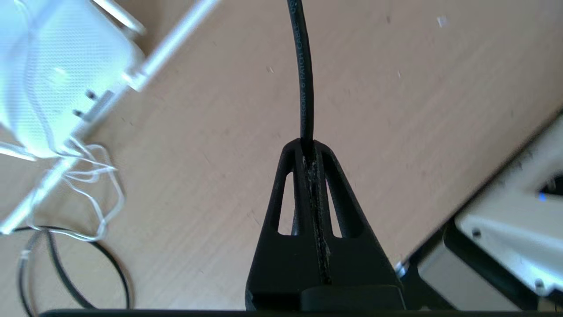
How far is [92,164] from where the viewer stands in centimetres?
38.4

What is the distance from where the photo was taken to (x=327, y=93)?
0.361m

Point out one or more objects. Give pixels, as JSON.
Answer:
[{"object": "black ethernet cable", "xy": [305, 75]}]

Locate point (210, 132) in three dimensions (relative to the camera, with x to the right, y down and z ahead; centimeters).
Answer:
(-9.4, -3.8, 37.5)

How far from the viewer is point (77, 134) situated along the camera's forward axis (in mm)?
363

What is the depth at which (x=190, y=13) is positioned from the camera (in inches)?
14.13

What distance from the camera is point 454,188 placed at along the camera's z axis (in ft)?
1.176

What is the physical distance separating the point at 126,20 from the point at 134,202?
231mm

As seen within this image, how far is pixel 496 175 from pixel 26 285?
2.175 ft

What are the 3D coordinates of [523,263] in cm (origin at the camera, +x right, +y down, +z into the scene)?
(28.2, 11.9, 33.1)

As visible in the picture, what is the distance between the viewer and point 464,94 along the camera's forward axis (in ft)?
1.143

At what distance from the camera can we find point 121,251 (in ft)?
1.309

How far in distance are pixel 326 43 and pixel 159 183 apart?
11.23 inches

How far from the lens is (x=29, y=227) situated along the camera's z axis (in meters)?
0.403

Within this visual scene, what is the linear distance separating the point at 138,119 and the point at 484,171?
45.0 centimetres
